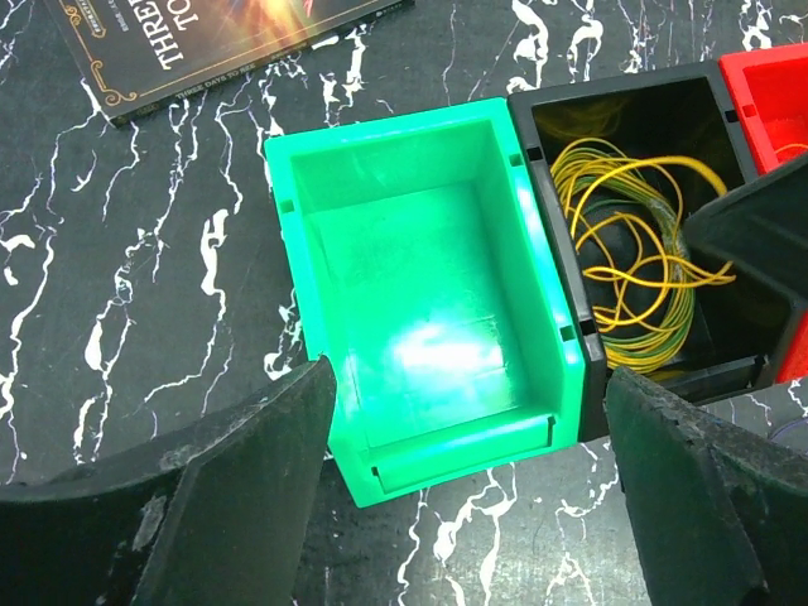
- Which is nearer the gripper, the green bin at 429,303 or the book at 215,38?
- the green bin
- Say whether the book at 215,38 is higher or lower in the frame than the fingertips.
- higher
